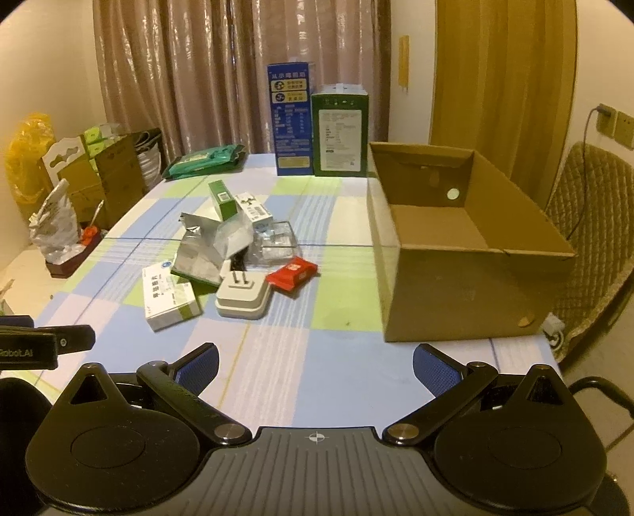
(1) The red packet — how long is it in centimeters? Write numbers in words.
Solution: Seven centimetres
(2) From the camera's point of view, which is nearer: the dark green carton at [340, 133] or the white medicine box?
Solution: The white medicine box
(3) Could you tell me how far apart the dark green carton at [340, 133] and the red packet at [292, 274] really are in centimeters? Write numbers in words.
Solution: Thirty-nine centimetres
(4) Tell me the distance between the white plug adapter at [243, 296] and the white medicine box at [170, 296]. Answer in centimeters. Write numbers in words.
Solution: Ten centimetres
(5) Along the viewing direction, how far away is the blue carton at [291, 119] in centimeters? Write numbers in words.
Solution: Sixty-one centimetres
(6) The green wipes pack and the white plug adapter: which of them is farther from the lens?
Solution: The green wipes pack
